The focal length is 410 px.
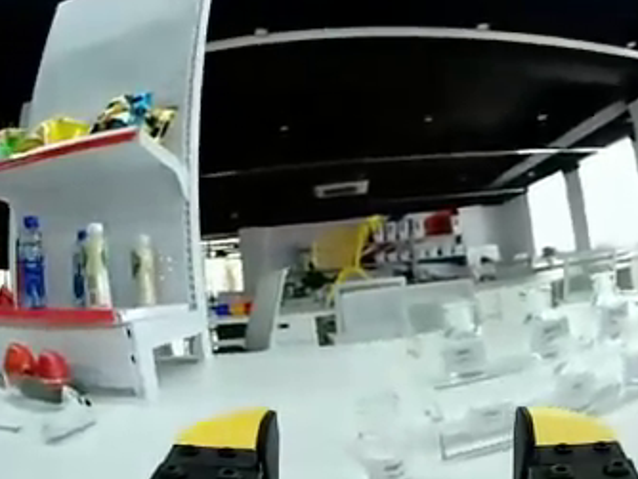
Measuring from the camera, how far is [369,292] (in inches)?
49.88

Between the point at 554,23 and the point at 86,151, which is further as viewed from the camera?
the point at 554,23

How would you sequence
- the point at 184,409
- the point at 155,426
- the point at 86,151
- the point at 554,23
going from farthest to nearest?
1. the point at 554,23
2. the point at 86,151
3. the point at 184,409
4. the point at 155,426

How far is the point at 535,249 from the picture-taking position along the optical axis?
5217 mm

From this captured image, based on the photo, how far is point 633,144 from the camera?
12.842 feet

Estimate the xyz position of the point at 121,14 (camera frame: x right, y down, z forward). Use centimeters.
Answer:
(-75.1, -77.2, 116.3)

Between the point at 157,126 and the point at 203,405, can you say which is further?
the point at 157,126

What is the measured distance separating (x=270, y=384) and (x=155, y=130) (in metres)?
0.724

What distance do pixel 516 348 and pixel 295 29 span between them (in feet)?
9.624

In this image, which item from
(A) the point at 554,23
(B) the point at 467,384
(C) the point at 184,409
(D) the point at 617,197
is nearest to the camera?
(B) the point at 467,384

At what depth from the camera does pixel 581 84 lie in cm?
341.0

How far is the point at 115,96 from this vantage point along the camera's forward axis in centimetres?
112.0

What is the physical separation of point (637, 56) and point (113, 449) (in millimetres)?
4333

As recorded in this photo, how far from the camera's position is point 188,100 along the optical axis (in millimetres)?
1099

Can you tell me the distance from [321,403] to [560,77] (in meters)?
4.094

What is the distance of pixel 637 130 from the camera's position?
351.1 centimetres

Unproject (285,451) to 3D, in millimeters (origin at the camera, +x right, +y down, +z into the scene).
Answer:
(-48, 248, 429)

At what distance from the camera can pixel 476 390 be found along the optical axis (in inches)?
14.97

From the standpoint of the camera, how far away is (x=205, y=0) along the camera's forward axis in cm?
115.6

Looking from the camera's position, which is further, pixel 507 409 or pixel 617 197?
pixel 617 197

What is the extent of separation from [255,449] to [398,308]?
1217 mm

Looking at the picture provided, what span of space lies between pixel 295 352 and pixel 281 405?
50.4 centimetres

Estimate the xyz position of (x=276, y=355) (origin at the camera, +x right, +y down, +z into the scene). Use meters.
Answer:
(-0.127, 0.323, 1.096)
